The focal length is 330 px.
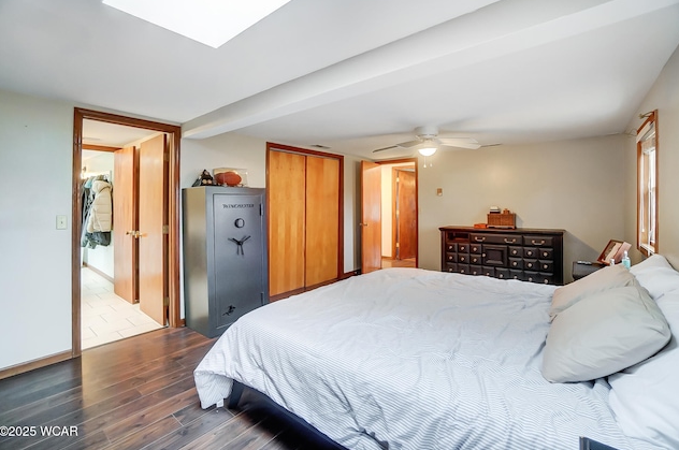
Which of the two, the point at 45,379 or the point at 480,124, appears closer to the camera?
the point at 45,379

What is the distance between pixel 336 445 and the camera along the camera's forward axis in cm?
148

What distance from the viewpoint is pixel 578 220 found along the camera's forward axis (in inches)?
169

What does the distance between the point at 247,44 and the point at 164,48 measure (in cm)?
48

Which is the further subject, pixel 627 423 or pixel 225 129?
pixel 225 129

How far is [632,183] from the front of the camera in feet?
11.2

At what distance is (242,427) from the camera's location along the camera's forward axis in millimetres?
1928

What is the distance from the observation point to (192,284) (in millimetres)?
3477

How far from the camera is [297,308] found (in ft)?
6.94

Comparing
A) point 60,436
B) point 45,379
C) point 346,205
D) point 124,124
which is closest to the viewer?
point 60,436

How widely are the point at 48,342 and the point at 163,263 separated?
1.12 meters

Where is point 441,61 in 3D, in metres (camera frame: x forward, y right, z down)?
(1.65, 0.51, -0.83)

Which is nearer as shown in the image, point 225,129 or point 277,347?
point 277,347

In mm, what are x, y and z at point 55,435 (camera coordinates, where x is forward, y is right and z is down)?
(1874, -1626, 1205)

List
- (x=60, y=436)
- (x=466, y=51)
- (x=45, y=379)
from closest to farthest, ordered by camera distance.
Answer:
1. (x=466, y=51)
2. (x=60, y=436)
3. (x=45, y=379)

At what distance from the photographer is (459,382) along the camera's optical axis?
4.07ft

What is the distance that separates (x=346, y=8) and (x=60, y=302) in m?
3.18

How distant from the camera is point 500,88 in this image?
245 centimetres

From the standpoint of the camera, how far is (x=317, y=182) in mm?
5133

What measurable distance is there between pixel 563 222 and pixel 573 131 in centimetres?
124

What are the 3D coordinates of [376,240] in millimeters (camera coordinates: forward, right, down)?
(6057, 691, 279)

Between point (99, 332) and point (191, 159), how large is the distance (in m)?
2.05

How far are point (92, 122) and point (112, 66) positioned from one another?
5.72 ft
